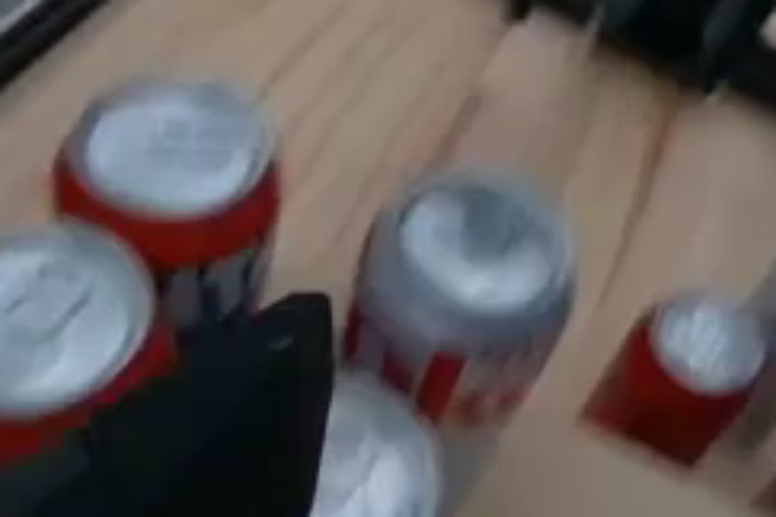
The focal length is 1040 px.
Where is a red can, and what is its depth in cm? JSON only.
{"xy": [665, 403], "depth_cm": 48.0}
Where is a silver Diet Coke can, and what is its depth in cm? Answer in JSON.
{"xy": [467, 276], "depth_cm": 28.8}
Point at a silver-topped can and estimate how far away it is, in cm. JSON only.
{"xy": [33, 336], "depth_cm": 23.9}
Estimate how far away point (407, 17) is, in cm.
78.3
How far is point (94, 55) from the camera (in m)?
0.666
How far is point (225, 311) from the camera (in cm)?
30.8
